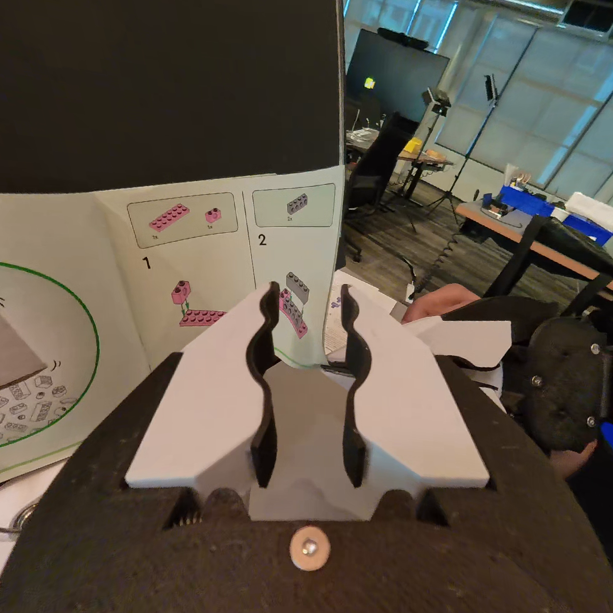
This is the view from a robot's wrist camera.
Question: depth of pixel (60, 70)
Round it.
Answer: 13 centimetres

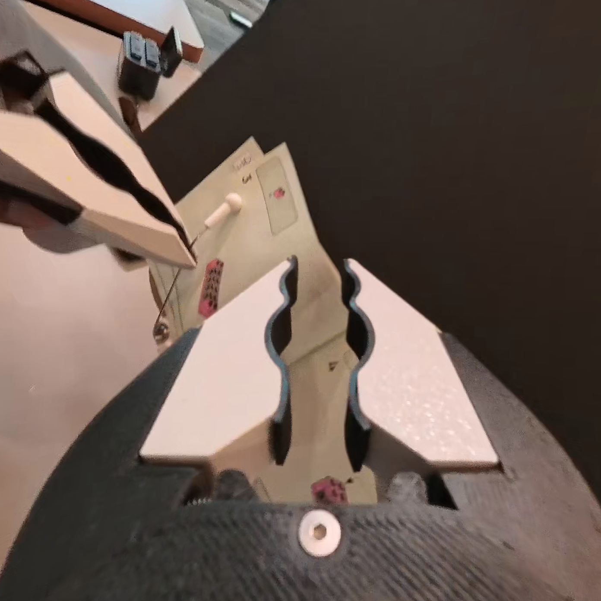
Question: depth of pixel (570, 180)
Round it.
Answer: 14 centimetres

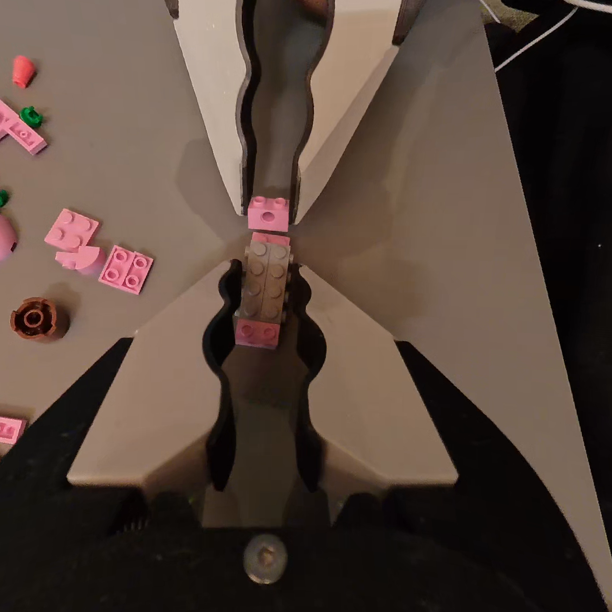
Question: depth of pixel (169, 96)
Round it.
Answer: 17 centimetres

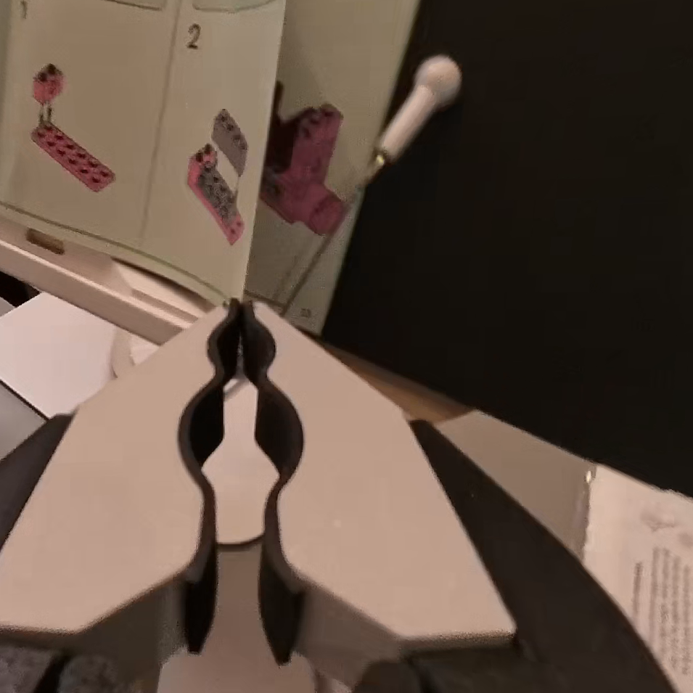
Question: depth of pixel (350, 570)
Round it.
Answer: 7 centimetres

